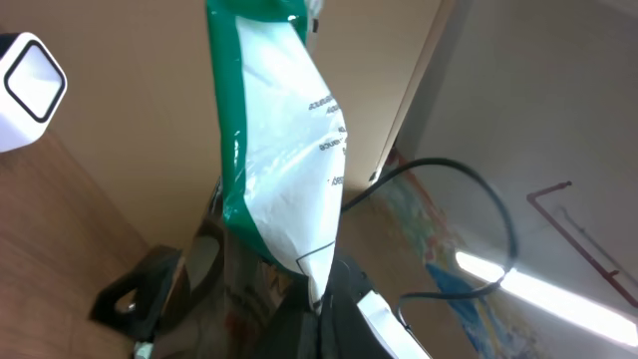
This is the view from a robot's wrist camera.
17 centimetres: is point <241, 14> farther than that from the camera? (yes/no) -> No.
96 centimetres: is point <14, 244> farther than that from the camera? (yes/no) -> No.
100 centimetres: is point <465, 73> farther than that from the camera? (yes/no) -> Yes.
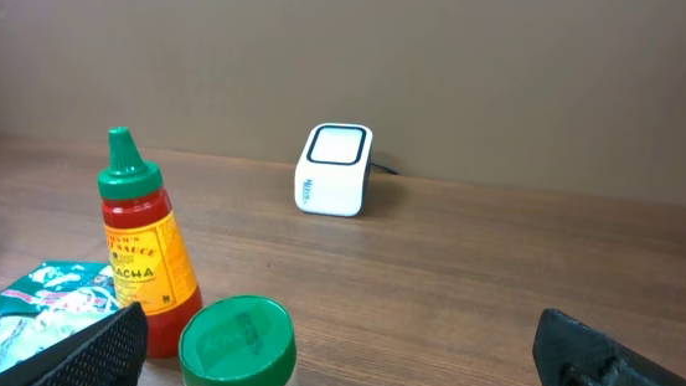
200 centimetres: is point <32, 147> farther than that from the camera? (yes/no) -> No.
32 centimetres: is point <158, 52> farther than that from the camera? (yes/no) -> Yes.
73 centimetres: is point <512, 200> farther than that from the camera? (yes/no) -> No.
